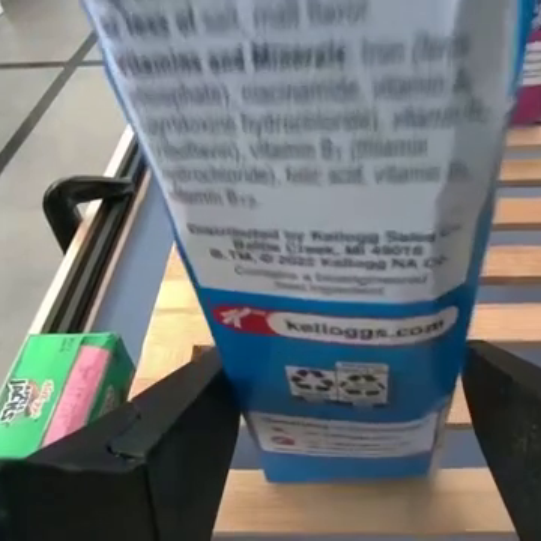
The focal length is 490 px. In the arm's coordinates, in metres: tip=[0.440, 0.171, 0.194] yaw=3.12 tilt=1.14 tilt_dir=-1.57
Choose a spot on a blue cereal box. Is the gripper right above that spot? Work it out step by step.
Blue cereal box: at (317, 110)
Where the gripper would land: (355, 423)
Offset right in the picture ≈ -0.006 m
Offset up in the picture ≈ -0.017 m, ignoring height (the point only appears above the landing spot because of the viewpoint)
Picture right, in the arm's axes = (cos(yaw), sin(yaw)) = (cos(3.12), sin(3.12)) = (-1.000, 0.022)
Picture up, in the arm's axes = (-sin(yaw), cos(yaw)) = (-0.022, -1.000)
Move = offset right · picture right + offset up · picture up = -0.006 · (-1.000, 0.022) + (-0.017) · (-0.022, -1.000) = (0.006, 0.017) m
Goal = tip + move = (0.440, 0.171) + (0.006, 0.017) = (0.446, 0.188) m
Distance to move = √(0.006² + 0.017²) = 0.018 m
Lined up (within 0.02 m)? 0.018 < 0.02, so yes
